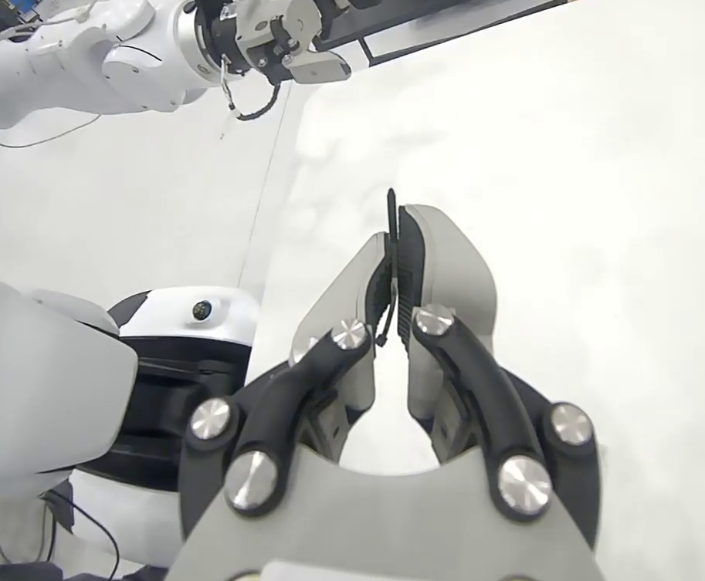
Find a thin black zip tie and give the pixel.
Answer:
[391,206]

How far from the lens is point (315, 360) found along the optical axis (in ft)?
0.281

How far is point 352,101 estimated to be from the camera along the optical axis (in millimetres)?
467

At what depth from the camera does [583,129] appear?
0.327 metres

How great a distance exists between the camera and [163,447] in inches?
31.42

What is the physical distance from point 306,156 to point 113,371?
0.369m

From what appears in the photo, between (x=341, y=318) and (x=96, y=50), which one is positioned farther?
(x=96, y=50)

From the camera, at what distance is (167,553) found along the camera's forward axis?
0.793 meters

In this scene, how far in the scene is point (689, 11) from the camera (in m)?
0.313

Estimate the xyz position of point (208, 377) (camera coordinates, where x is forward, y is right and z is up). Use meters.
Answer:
(0.818, -0.298, -0.182)

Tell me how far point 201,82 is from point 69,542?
1741 millimetres

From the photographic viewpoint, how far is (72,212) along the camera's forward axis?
87.46 inches

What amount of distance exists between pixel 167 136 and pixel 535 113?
2289 millimetres

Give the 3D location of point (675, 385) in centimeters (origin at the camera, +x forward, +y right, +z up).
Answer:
(24.3, 21.8, -6.6)

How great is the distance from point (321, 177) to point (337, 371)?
1.290ft

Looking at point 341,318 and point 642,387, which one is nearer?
point 341,318

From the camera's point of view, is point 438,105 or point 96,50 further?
point 438,105

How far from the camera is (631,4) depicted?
346 millimetres
